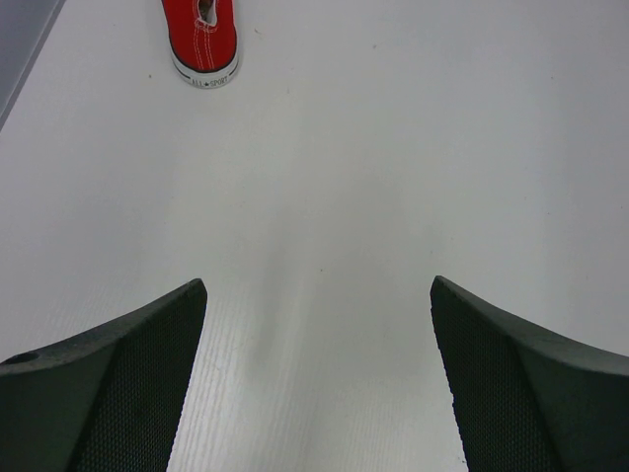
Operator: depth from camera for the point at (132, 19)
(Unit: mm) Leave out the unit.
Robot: 398
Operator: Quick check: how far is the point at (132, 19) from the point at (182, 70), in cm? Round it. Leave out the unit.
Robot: 9
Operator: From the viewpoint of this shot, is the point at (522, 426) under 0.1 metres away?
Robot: Yes
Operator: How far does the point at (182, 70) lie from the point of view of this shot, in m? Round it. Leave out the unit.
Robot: 0.37
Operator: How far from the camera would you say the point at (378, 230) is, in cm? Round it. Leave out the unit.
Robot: 37
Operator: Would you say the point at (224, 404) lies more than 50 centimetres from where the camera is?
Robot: No
